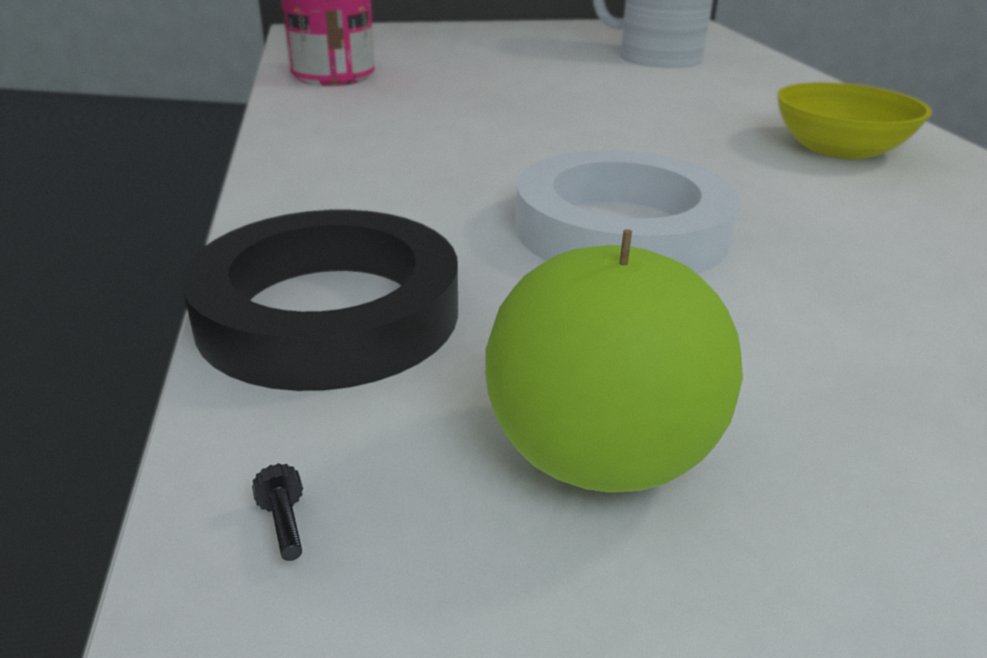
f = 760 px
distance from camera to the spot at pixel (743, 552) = 22.1 cm
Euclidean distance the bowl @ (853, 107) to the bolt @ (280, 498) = 49.8 cm
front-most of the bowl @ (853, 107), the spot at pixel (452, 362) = the spot at pixel (452, 362)
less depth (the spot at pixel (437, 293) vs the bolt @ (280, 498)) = the bolt @ (280, 498)
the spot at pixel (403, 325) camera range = 28.2 cm
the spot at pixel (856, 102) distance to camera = 54.1 cm
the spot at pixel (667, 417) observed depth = 20.0 cm
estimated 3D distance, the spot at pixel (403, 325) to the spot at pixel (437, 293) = 2.2 cm
